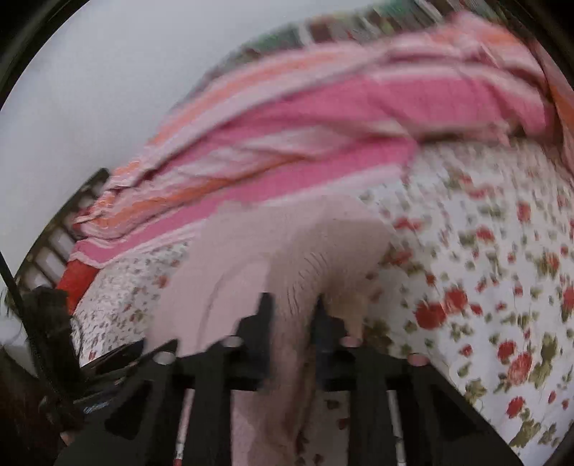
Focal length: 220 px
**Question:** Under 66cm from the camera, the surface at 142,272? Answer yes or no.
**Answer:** yes

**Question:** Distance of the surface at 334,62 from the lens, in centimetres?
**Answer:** 23.0cm

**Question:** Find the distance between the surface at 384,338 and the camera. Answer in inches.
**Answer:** 5.0in

